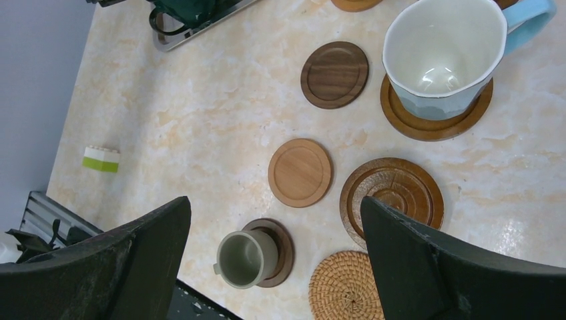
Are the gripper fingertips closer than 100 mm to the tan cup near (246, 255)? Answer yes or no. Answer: no
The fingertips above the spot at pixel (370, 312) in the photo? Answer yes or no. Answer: yes
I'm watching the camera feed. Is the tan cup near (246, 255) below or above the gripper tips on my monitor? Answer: below
